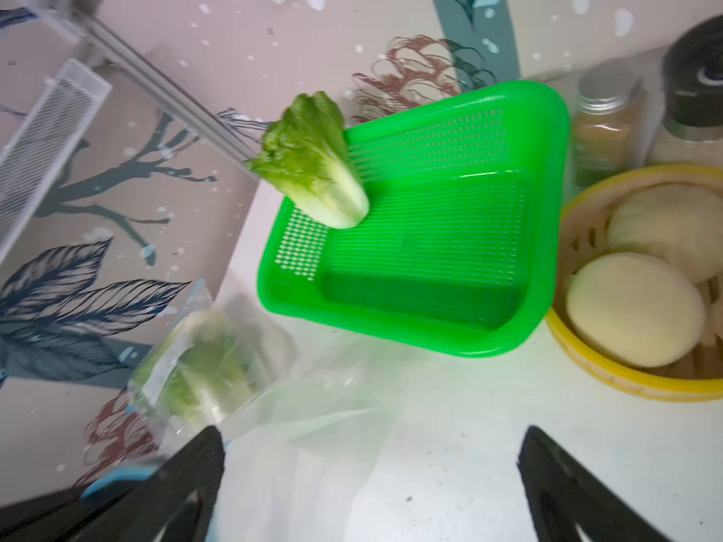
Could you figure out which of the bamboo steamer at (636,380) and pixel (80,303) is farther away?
pixel (80,303)
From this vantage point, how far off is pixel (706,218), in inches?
8.3 in
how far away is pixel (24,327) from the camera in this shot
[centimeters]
51.2 cm
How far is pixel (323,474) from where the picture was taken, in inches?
15.2 in
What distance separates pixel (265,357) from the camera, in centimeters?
52.3 cm
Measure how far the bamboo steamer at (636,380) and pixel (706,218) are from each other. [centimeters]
12.0 cm
